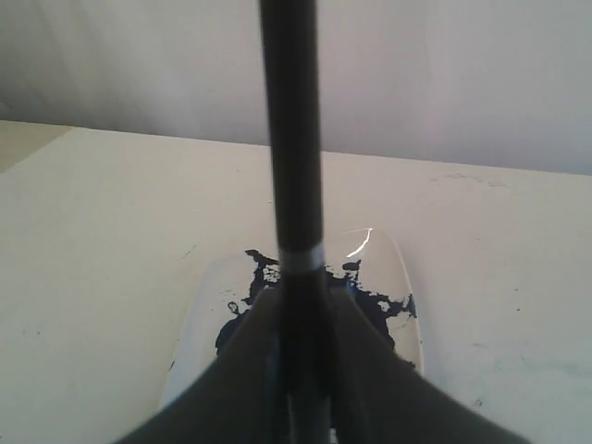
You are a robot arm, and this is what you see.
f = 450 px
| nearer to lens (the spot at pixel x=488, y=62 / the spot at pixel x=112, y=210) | the spot at pixel x=488, y=62 |
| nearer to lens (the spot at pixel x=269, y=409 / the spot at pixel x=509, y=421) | the spot at pixel x=269, y=409 |
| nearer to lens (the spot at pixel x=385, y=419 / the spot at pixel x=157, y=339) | the spot at pixel x=385, y=419 |
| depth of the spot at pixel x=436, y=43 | 58.8 cm |
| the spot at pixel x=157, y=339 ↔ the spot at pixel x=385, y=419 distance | 48.4 cm |
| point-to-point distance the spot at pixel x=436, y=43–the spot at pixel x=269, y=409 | 59.0 cm |
